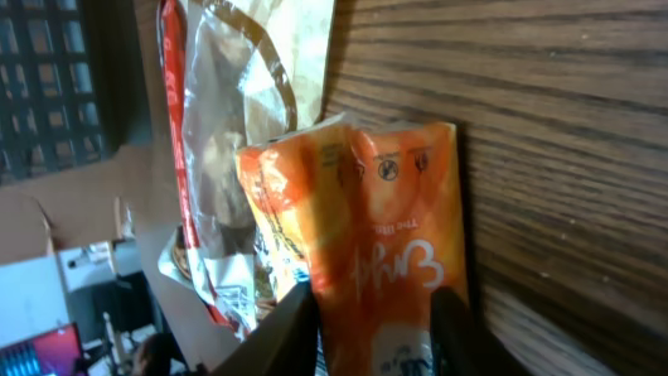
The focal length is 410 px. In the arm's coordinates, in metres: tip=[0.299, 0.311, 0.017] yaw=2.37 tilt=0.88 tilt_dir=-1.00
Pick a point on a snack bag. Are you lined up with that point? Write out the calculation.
Snack bag: pixel (351, 188)
Spot straight below the gripper: (378, 304)
Gap right in the image ≈ -0.001 m
Gap up in the image ≈ 0.030 m
Image right, in the arm's axes = (cos(yaw), sin(yaw)) = (cos(2.37), sin(2.37)) = (-0.717, 0.697)
Image up, in the arm's axes = (-sin(yaw), cos(yaw)) = (-0.697, -0.717)
Move = gap right × image right + gap up × image up = -0.001 × (-0.717, 0.697) + 0.030 × (-0.697, -0.717) = (-0.020, -0.022) m
Goal = tip + move = (0.299, 0.311) + (-0.020, -0.022) = (0.279, 0.289) m
Length of the move = √((-0.020)² + (-0.022)²) = 0.030 m
Lined up (within 0.02 m)? 0.030 ≥ 0.02, so no
